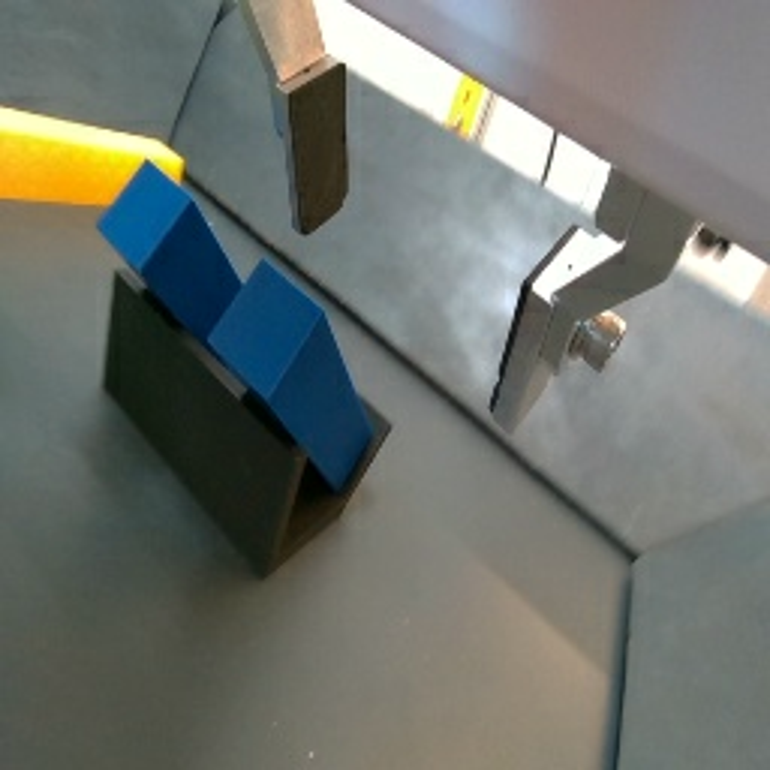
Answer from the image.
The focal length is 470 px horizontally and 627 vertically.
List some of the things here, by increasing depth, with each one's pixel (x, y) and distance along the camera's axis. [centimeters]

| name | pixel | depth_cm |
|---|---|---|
| blue block | [275, 338] | 15.9 |
| blue block | [154, 224] | 18.3 |
| black rectangular holder | [236, 458] | 19.5 |
| yellow block | [40, 157] | 33.6 |
| yellow block | [467, 103] | 53.2 |

